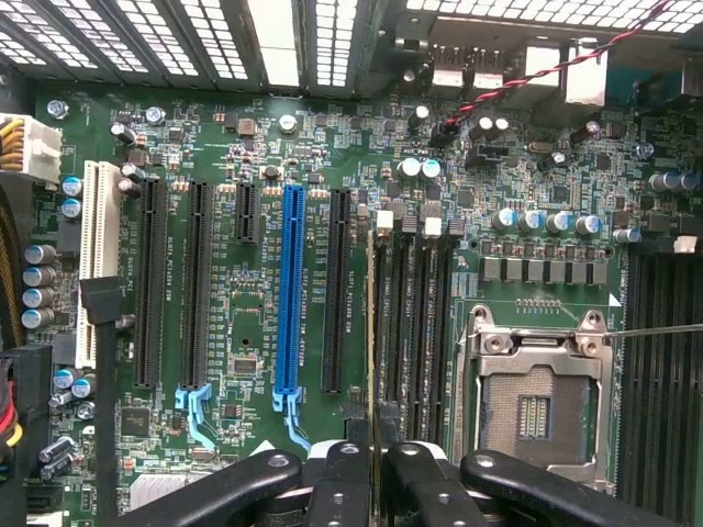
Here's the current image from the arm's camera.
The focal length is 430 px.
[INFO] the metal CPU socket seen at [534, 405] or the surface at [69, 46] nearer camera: surface at [69, 46]
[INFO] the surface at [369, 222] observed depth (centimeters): 19.8
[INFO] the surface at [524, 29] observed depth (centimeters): 16.8
